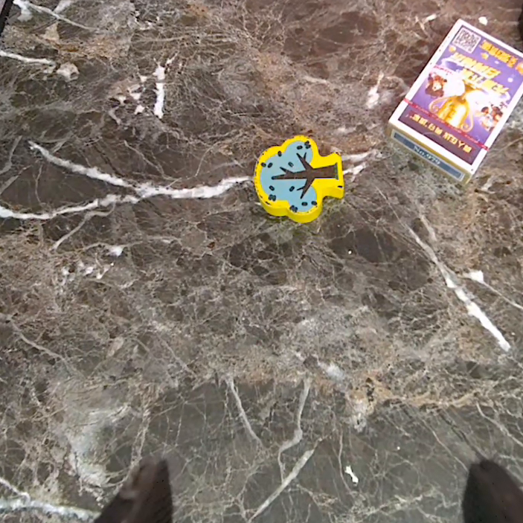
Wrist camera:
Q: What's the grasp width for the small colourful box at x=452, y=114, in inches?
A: 2
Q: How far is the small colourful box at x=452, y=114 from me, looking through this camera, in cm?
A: 31
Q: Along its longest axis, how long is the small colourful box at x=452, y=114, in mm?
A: 93
